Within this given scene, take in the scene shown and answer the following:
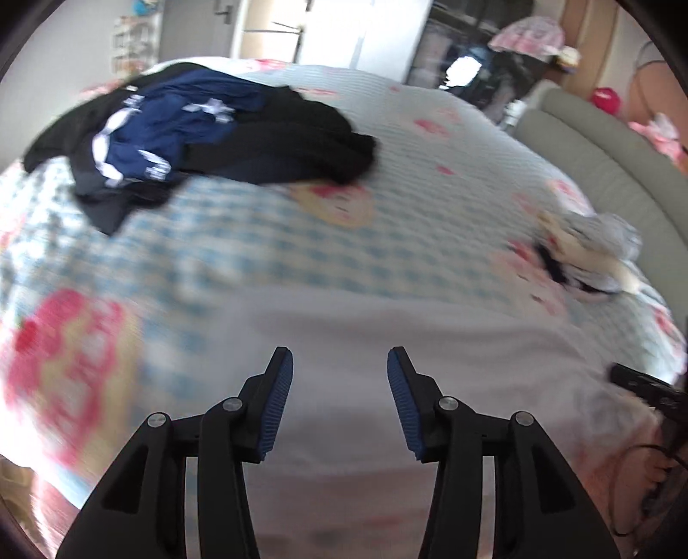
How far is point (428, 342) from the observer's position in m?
0.191

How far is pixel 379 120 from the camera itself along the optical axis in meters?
0.592

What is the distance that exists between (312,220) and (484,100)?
2.239 metres

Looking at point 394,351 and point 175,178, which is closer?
point 394,351

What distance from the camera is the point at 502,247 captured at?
1.128 ft

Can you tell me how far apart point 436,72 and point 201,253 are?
2148 millimetres

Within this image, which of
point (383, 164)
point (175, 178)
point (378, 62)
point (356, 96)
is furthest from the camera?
point (378, 62)

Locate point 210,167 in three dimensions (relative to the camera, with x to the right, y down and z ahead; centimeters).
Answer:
(-15.7, -14.5, 27.8)

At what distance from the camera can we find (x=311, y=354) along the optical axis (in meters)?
0.173

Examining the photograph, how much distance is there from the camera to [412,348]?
0.611ft

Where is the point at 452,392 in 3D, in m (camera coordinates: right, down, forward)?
(0.083, 0.078, 0.169)

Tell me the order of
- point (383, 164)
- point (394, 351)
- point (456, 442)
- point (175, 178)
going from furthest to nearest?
point (383, 164), point (175, 178), point (394, 351), point (456, 442)

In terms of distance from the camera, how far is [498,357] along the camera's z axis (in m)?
0.193

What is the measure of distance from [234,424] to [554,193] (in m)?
0.901

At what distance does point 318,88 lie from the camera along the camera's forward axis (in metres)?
0.677

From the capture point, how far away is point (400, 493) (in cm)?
12.5

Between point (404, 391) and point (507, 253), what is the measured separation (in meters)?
0.344

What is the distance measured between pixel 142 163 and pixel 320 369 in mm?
313

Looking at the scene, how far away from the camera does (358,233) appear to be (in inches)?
10.68

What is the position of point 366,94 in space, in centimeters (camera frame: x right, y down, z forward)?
(9.5, -62.3, 70.3)

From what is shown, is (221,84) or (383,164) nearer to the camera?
(221,84)

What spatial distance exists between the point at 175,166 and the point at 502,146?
0.987 meters

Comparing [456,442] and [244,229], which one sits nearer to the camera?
[456,442]
